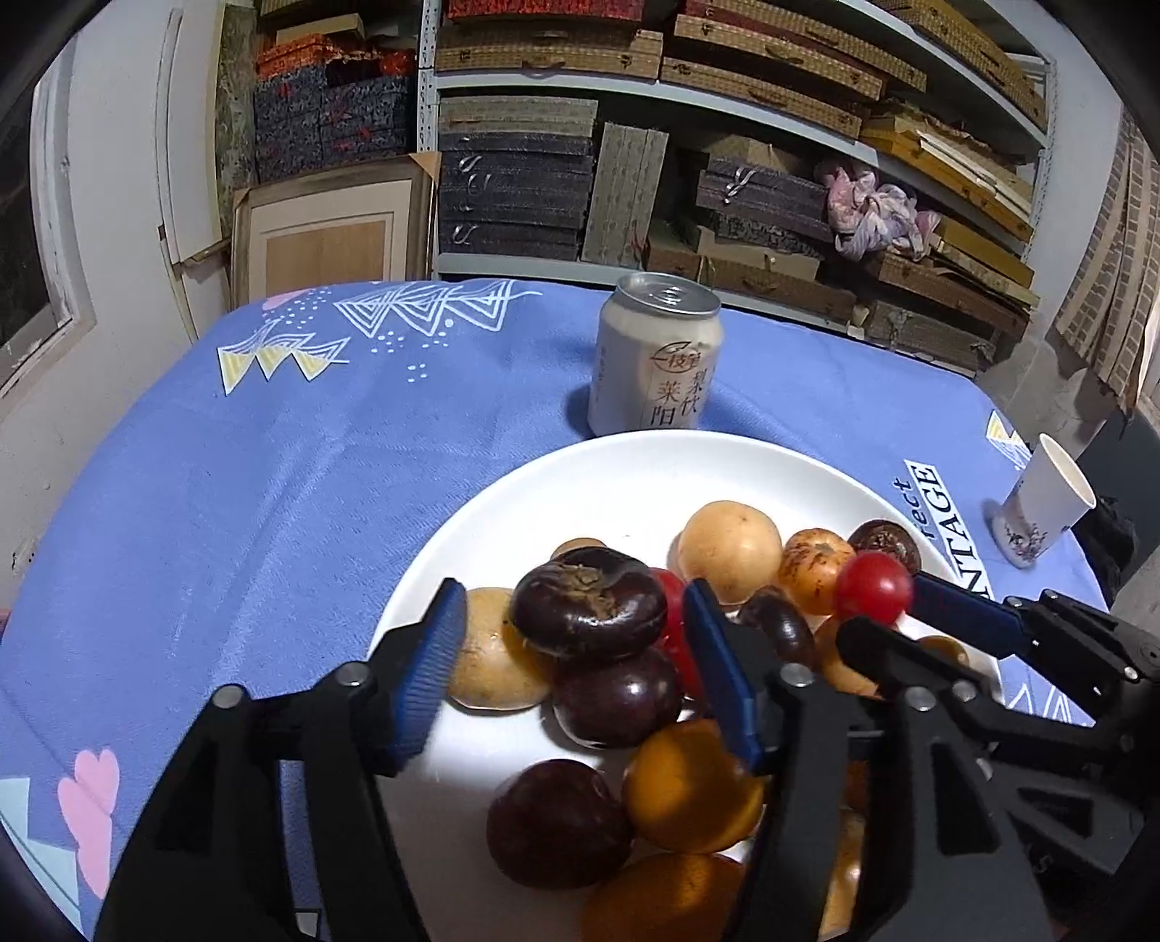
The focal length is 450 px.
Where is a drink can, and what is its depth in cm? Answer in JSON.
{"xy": [658, 341], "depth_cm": 19.5}
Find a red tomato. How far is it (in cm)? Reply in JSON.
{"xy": [876, 587], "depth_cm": 11.7}
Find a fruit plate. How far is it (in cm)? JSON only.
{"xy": [630, 492], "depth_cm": 19.7}
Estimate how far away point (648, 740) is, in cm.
9.6
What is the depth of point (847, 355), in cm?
36.7
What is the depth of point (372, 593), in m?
0.170
